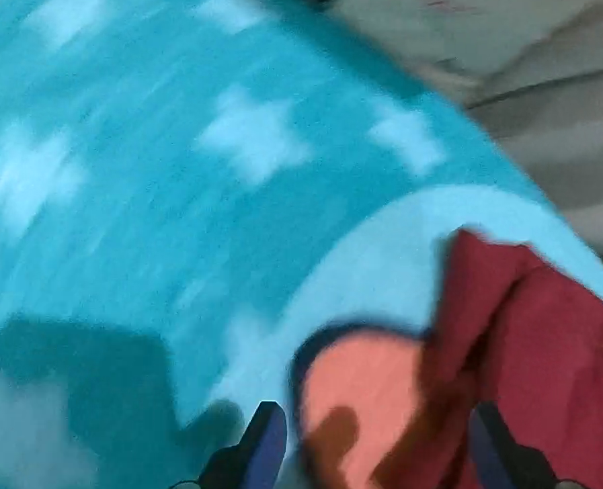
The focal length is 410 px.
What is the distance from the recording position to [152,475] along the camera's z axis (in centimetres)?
13.0

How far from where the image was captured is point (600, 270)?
29.9 cm

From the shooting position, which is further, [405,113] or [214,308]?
[405,113]

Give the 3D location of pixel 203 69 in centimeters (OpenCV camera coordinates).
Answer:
(-5.8, -9.8, 21.4)

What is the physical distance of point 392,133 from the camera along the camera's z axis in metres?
0.251

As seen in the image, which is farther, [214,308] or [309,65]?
[309,65]

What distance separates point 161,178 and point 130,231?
2.9 centimetres

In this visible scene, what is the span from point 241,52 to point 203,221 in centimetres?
11.7

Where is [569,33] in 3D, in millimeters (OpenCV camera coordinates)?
(187, -169, 233)

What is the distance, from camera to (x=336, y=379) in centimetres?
17.2

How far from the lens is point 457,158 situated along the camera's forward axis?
0.881ft

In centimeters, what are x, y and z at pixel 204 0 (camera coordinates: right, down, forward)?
(-7.1, -16.4, 23.8)

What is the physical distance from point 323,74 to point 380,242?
11.7 centimetres

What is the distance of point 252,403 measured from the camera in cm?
15.6

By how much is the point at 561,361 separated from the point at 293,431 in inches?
6.04

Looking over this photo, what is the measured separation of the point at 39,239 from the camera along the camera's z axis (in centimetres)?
14.8

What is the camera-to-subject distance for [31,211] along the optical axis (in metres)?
0.151

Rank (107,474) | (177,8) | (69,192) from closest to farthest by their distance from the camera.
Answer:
(107,474), (69,192), (177,8)

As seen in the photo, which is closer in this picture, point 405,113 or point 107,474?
point 107,474

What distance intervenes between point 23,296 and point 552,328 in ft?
0.858

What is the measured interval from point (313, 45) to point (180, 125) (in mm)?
117

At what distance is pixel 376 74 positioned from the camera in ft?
0.886

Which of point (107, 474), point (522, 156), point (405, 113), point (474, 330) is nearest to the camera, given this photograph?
point (107, 474)
